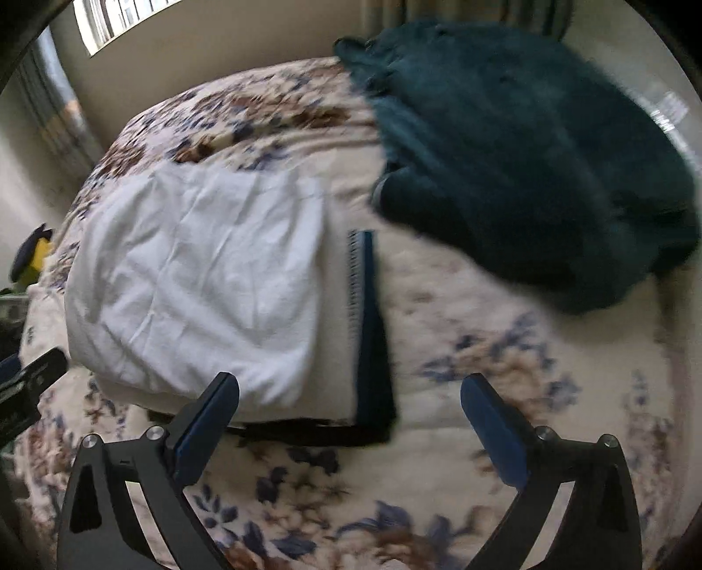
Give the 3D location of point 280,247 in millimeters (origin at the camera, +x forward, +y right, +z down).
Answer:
(241, -64, -43)

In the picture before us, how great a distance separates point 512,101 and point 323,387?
1.347ft

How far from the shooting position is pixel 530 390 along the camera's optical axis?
0.298 metres

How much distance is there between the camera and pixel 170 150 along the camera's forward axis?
0.503 m

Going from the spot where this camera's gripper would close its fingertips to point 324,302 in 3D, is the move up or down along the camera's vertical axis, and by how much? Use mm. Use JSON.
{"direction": "up", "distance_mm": 29}

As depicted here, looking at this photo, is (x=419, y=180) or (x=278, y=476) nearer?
(x=278, y=476)

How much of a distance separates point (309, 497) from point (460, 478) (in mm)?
184

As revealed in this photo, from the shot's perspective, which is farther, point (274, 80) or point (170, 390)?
point (274, 80)

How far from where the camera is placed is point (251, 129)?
0.502 meters

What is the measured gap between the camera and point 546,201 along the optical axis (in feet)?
0.722

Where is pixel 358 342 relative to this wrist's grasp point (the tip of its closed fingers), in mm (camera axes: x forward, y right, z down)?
(153, 9, 14)

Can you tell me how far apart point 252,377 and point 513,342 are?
33.8cm

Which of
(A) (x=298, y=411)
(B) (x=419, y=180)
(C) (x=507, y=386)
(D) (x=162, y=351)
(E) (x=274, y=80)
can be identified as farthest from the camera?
(E) (x=274, y=80)

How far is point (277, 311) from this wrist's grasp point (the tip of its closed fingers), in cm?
11.7

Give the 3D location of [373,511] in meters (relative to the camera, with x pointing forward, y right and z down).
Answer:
(0.240, 0.028, 0.254)

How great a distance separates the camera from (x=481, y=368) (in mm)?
315

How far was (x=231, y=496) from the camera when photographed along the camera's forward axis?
236 millimetres

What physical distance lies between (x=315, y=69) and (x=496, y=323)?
92.5 centimetres

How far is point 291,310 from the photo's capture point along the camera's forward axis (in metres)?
0.230

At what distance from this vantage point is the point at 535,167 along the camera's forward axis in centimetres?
22.0

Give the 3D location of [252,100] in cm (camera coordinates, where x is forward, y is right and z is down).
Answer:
(56.4, -26.5, -53.3)

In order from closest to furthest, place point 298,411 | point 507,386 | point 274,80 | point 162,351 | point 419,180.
point 162,351 → point 298,411 → point 507,386 → point 419,180 → point 274,80

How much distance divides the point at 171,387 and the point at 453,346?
0.322 metres

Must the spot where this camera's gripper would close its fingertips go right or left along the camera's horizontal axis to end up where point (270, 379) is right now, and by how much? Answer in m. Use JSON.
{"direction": "left", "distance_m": 0.061}

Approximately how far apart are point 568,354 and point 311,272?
412 mm

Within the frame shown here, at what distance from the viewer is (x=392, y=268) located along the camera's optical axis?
1.215 feet

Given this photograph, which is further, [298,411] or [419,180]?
[419,180]
